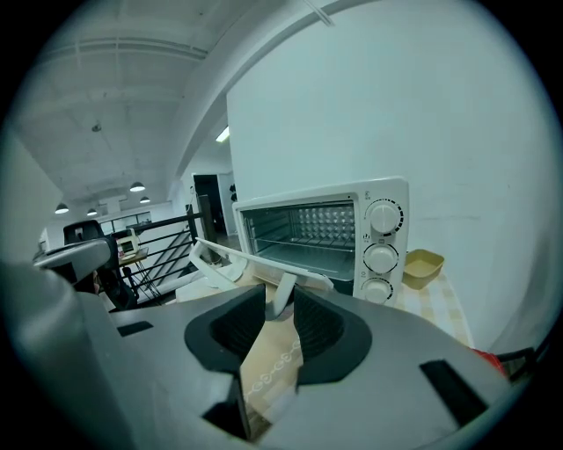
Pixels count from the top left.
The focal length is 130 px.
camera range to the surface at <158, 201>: 3957 mm
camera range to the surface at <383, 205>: 149 mm
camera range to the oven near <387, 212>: 147 mm
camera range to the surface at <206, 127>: 1441 mm
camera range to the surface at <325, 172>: 579 mm
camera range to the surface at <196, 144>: 1810 mm
